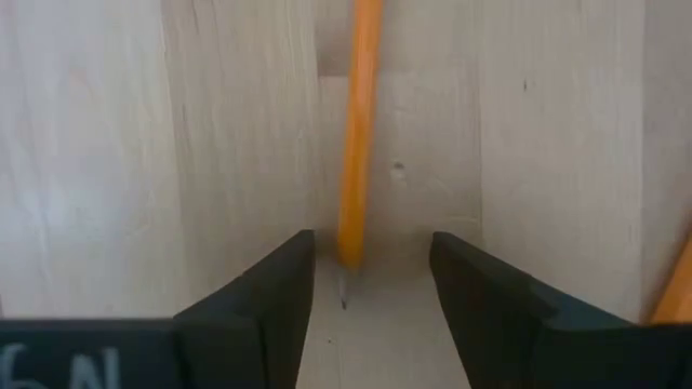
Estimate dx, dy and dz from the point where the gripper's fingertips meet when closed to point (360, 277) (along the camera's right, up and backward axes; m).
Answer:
(-0.006, -0.005, 0.007)

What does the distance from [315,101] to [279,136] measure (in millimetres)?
14

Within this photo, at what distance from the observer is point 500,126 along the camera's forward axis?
0.095 m

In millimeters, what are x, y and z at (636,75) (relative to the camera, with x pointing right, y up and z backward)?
(78, 32, -92)

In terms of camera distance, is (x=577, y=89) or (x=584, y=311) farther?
(x=577, y=89)

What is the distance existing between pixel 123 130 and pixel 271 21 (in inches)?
2.09

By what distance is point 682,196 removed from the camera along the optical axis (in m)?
0.095

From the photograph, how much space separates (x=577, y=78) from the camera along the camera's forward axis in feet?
0.305

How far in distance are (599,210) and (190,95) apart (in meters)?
0.119

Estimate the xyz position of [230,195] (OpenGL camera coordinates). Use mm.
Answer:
(-33, 0, -101)

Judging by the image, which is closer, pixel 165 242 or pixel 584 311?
pixel 584 311

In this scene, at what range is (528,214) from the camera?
3.84 inches

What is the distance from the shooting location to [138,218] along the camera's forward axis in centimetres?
10.4

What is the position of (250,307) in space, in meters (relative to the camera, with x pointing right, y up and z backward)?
(-0.017, -0.020, -0.061)

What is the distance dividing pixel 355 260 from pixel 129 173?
0.233 ft

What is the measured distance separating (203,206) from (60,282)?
0.173 feet

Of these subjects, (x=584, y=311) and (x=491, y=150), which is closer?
(x=584, y=311)

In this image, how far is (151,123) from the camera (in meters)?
0.100

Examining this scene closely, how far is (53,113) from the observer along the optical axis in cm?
10.2

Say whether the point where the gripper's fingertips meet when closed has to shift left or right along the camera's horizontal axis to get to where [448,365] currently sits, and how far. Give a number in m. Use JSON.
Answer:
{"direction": "right", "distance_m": 0.020}

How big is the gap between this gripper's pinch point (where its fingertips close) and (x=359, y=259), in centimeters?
1.0

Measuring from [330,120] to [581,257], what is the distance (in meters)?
0.081

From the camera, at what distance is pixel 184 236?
0.103m

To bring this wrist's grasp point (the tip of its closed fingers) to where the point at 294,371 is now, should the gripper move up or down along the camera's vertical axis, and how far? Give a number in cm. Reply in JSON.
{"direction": "down", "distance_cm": 2.2}

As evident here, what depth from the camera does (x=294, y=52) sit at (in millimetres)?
96
